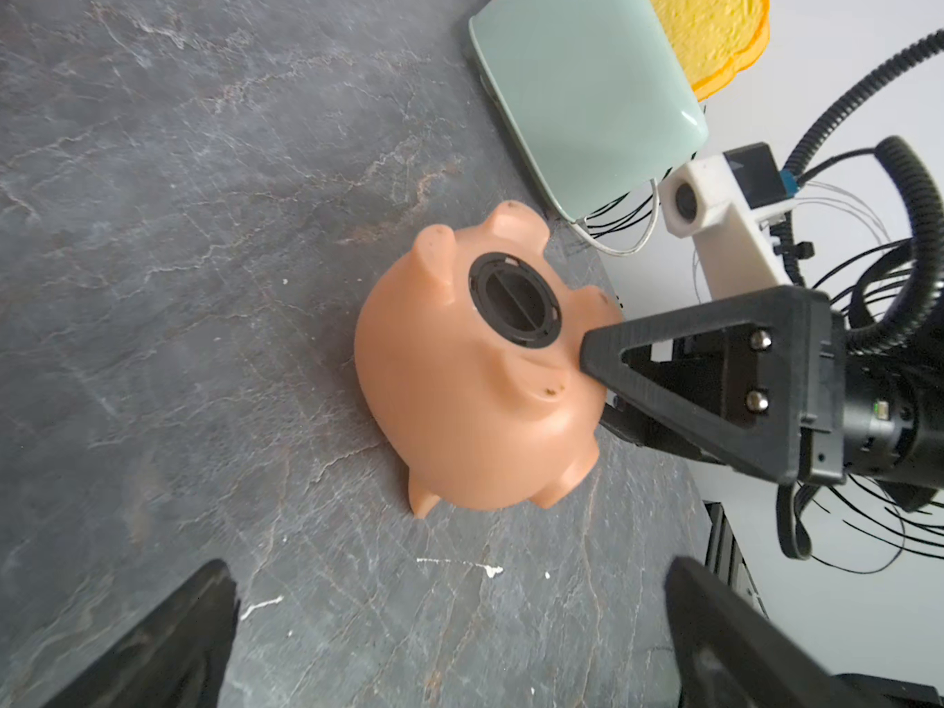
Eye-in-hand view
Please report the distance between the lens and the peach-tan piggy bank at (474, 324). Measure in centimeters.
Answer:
roughly 16.9 centimeters
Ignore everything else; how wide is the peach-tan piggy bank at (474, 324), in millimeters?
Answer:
roughly 114 millimeters
